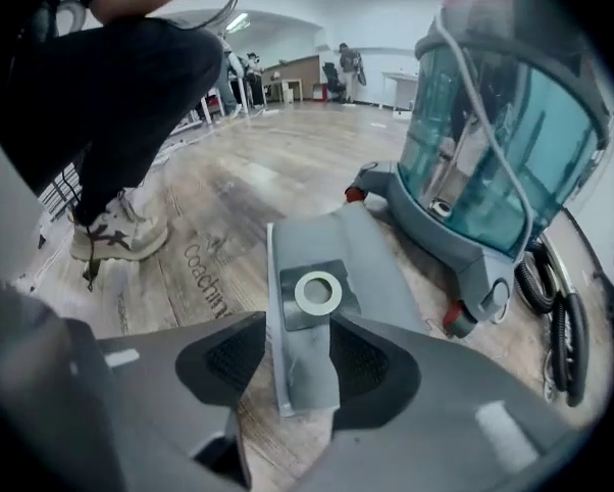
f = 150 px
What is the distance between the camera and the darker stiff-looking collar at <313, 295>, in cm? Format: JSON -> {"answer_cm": 21.7}
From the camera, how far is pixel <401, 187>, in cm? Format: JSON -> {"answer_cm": 22.6}
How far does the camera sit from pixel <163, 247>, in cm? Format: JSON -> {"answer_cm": 27.6}
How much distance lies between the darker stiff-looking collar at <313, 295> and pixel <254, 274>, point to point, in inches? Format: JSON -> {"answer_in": 4.0}
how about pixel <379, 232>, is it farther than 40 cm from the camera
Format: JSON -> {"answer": false}
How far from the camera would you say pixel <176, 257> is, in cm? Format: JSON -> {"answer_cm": 26.0}
